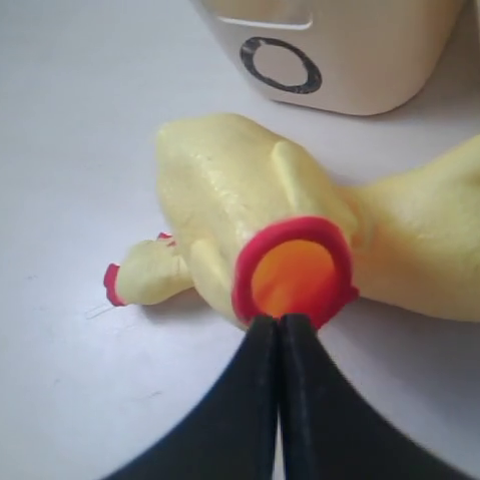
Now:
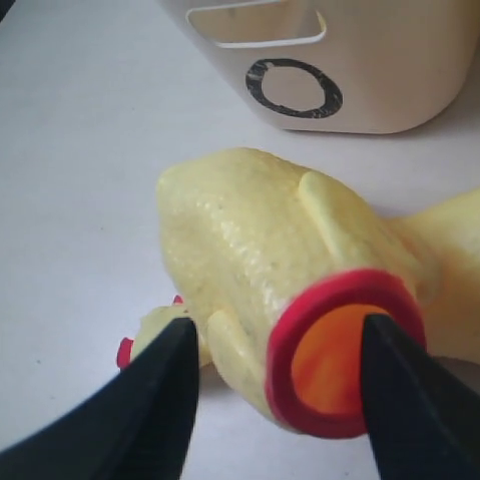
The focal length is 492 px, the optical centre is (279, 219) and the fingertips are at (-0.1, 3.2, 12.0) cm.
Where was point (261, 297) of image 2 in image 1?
[234, 228]
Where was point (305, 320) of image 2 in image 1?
[264, 247]
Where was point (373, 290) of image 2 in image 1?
[316, 232]
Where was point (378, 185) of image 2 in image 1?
[341, 158]
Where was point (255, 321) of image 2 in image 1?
[228, 246]
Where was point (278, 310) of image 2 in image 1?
[245, 238]
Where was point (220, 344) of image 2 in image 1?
[200, 264]
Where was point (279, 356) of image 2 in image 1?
[244, 271]
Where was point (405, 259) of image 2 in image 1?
[345, 215]
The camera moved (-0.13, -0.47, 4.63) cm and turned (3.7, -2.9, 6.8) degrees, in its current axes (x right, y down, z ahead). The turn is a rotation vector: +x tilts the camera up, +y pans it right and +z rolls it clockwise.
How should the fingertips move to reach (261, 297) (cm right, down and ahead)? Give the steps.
Same point in image 1: (234, 228)
Lens distortion: small
With the camera's turn undone = (234, 228) rotated by (-3.7, 2.9, -6.8) degrees = (262, 264)
Disparity in y = 264 - 297 = -33 px
Pixels from centre = 264 - 219 = 45 px
Depth = (focal length * move down - pixels from centre * move ahead) / disparity = (492 * (-0.47) - 45 * 4.63) / (-33) = (-231.24 - 208.35) / (-33) = -439.59 / (-33) = 13.3 cm
Right of the camera = (x - centre x) * depth / focal length = (261 - 279) * 13.3 / 492 = -0.5 cm
Down from the camera = (y - centre y) * depth / focal length = (297 - 219) * 13.3 / 492 = 2.1 cm
Offset = (right, down, depth) - fingertips = (-0.5, 2.1, 13.3) - (-0.1, 3.2, 12.0) = (-0.4, -1.1, 1.3) cm
Would closing now pinch that exact spot? no
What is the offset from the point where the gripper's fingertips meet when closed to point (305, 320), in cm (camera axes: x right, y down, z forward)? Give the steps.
Same point in image 1: (264, 247)
Lens distortion: small
With the camera's turn undone = (264, 247) rotated by (-3.7, 2.9, -6.8) degrees = (294, 279)
Disparity in y = 279 - 320 = -41 px
Pixels from centre = 279 - 219 = 60 px
Depth = (focal length * move down - pixels from centre * move ahead) / disparity = (492 * (-0.47) - 60 * 4.63) / (-41) = (-231.24 - 277.8) / (-41) = -509.04 / (-41) = 12.4 cm
Right of the camera = (x - centre x) * depth / focal length = (305 - 279) * 12.4 / 492 = 0.7 cm
Down from the camera = (y - centre y) * depth / focal length = (320 - 219) * 12.4 / 492 = 2.5 cm
Offset = (right, down, depth) - fingertips = (0.7, 2.5, 12.4) - (-0.1, 3.2, 12.0) = (0.8, -0.7, 0.4) cm
Would closing now pinch that exact spot? maybe
